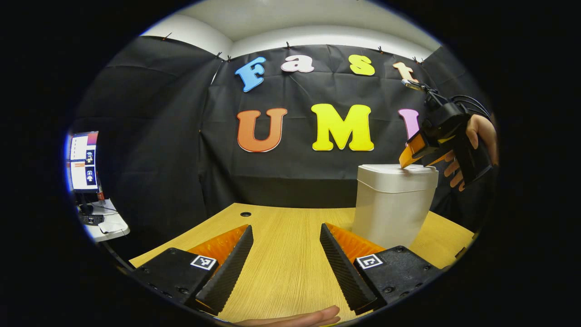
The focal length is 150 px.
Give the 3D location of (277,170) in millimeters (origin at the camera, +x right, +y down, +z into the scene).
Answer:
(-66, 21, 760)

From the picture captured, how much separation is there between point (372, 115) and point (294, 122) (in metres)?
0.480

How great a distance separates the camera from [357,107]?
2.371ft

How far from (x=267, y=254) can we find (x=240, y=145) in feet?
2.102

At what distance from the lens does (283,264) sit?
0.300 m

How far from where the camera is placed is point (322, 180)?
741mm

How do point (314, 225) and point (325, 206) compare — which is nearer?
point (314, 225)

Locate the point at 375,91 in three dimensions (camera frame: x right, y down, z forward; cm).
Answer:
(56.3, -56.2, 71.4)

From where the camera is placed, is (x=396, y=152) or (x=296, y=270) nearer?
(x=296, y=270)

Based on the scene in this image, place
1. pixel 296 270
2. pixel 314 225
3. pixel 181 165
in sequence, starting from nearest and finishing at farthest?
pixel 296 270
pixel 314 225
pixel 181 165

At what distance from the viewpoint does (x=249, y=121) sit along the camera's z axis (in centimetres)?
77.7

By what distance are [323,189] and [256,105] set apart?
671mm

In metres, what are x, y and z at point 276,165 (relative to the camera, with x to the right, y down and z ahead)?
(-0.068, -0.006, 0.760)

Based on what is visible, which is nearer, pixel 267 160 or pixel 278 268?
pixel 278 268

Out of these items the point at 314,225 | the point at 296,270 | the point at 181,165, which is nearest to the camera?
the point at 296,270

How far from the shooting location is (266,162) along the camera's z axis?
76.5 centimetres

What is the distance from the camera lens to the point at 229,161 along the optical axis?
0.788 m

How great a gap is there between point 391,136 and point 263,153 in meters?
0.779

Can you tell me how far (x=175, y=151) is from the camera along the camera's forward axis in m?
0.658

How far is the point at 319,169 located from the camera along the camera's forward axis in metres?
0.743

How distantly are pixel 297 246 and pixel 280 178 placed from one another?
0.434 metres

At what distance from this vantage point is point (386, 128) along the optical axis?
0.716m

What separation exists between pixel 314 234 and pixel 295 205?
11.45 inches
